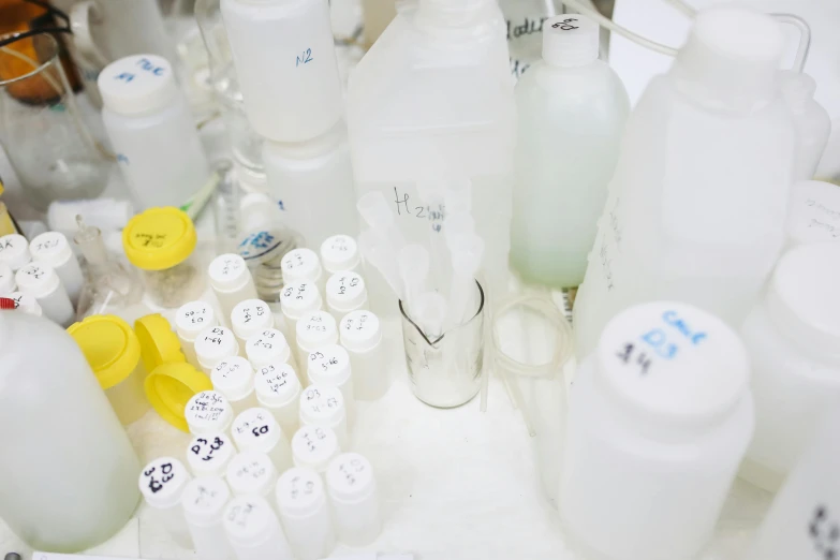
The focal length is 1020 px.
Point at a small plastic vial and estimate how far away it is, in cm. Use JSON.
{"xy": [354, 499], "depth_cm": 55.2}
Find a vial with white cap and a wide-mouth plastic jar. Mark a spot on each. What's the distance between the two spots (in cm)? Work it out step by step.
Vial with white cap: pixel (152, 131), depth ≈ 71.8 cm
Wide-mouth plastic jar: pixel (165, 255), depth ≈ 66.3 cm
Difference in the image plane ≈ 9.2 cm
Depth difference = 71.8 − 66.3 = 5.5 cm
Total distance = √(difference in the image plane² + depth difference²) = √(9.2² + 5.5²) = 10.7 cm
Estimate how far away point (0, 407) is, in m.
0.518
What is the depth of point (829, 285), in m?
0.525
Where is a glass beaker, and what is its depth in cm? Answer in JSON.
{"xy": [445, 358], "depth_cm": 62.0}
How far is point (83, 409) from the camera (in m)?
0.551
